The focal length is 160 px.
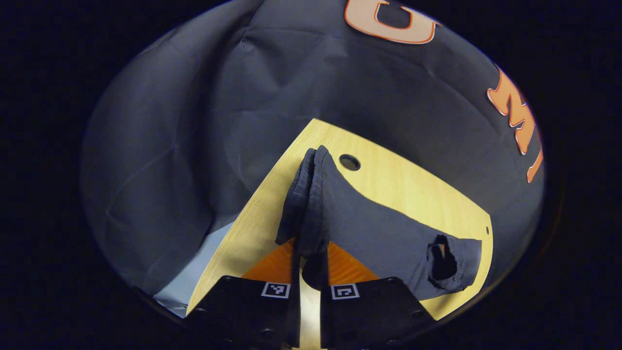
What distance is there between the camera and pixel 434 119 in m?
0.375

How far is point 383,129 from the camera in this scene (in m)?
0.508

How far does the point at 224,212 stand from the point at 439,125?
103.6 centimetres

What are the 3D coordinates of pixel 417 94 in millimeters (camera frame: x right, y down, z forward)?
(350, -314, 348)

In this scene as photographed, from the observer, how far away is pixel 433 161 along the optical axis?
0.486m

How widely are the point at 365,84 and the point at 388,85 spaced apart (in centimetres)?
8.0

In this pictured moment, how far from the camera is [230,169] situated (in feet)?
1.902

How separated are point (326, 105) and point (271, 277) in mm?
599

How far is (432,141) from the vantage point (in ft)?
1.426

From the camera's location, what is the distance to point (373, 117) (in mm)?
492

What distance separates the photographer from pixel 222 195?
62.0cm

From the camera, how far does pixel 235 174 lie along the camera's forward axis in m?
0.620

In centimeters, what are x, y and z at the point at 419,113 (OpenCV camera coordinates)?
(37.1, -25.1, 39.6)

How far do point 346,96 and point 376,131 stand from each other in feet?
0.611

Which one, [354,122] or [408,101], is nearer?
[408,101]

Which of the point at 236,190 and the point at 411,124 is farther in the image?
the point at 236,190

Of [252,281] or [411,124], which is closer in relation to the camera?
[252,281]
